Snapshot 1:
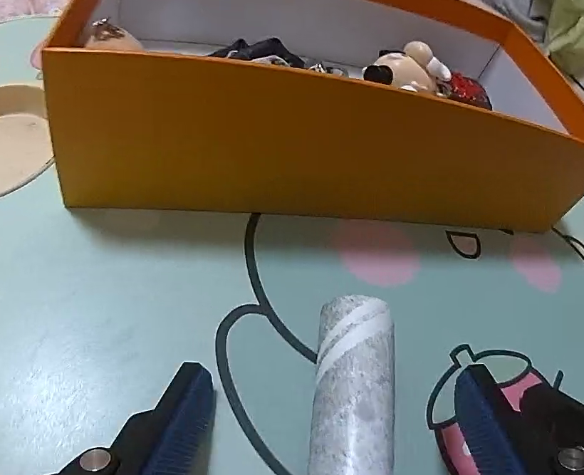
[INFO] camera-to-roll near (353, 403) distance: 11.1 cm
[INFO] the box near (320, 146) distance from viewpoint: 15.1 cm
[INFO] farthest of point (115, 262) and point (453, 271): point (453, 271)
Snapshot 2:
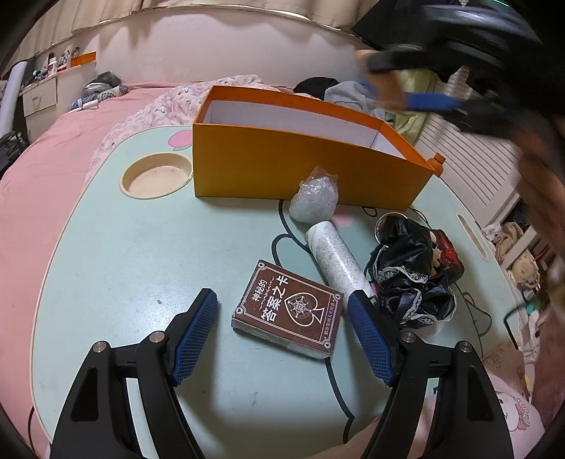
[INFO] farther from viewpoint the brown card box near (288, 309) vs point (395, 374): the brown card box near (288, 309)
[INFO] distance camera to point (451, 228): 25.4 cm
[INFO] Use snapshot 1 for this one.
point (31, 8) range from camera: 50.4 cm
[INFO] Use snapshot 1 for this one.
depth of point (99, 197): 15.4 cm
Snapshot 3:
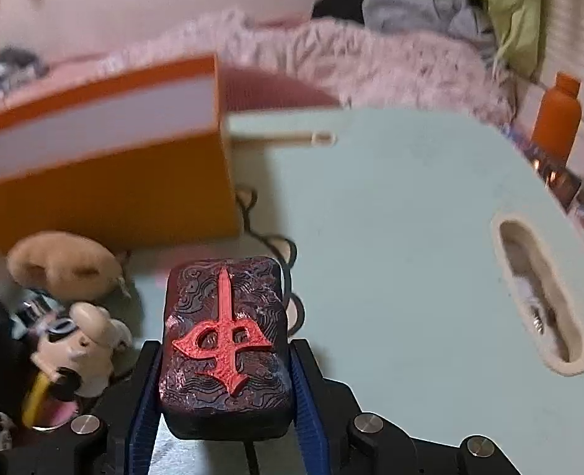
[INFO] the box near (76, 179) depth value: 16.5 cm
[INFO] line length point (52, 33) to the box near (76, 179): 129.8 cm
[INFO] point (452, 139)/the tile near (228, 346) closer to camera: the tile near (228, 346)
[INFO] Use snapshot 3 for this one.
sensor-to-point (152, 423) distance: 8.7 cm
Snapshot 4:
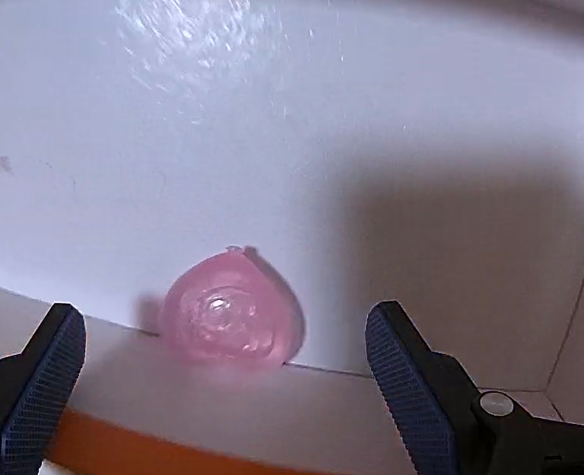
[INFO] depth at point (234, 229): 15.8 cm
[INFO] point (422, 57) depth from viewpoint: 13.8 cm
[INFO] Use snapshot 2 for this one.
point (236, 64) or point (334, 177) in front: point (334, 177)
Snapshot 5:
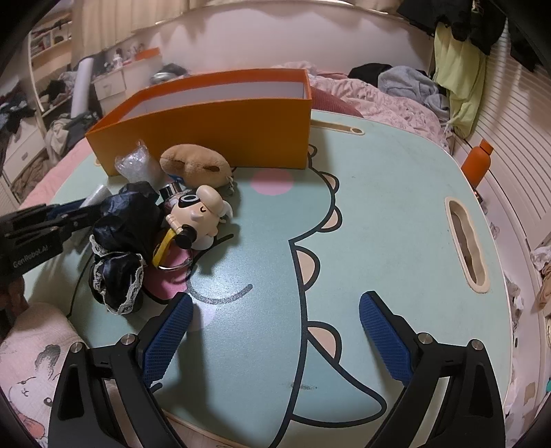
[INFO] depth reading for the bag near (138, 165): 15.3 cm
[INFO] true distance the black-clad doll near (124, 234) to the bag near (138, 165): 8.0 cm
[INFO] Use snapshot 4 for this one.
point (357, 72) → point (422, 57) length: 2.2 cm
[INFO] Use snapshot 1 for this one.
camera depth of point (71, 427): 10.7 cm
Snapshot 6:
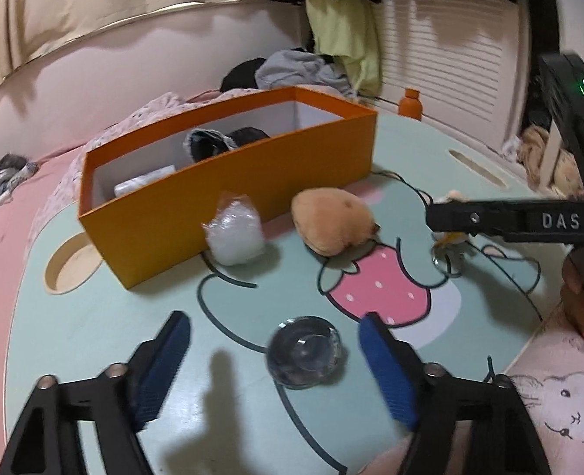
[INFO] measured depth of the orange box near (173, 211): 15.2 cm
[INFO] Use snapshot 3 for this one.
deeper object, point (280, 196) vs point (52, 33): point (52, 33)
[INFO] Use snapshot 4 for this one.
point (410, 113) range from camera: 14.3 cm
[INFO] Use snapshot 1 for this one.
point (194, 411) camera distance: 10.5 cm
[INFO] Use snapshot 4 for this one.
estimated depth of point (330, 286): 15.8 cm
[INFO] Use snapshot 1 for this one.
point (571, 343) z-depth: 17.4 cm
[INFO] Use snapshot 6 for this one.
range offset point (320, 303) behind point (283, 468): 6.9 cm
